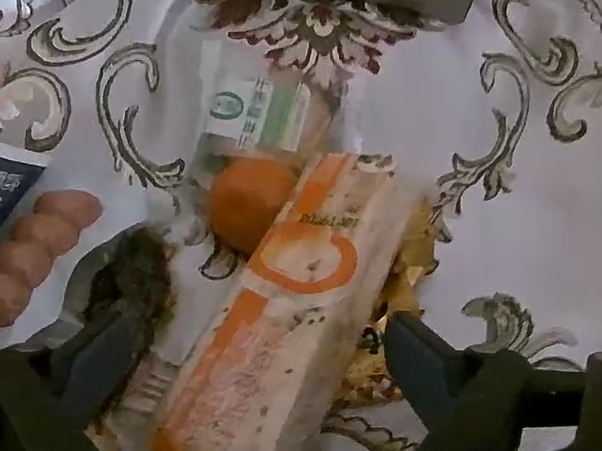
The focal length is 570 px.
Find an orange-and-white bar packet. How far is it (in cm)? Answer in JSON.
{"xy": [244, 407], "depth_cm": 13.0}
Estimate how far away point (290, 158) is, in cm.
22.2
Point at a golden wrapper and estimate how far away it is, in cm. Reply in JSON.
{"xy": [367, 384], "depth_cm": 16.4}
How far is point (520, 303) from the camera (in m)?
0.184
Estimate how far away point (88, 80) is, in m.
0.243
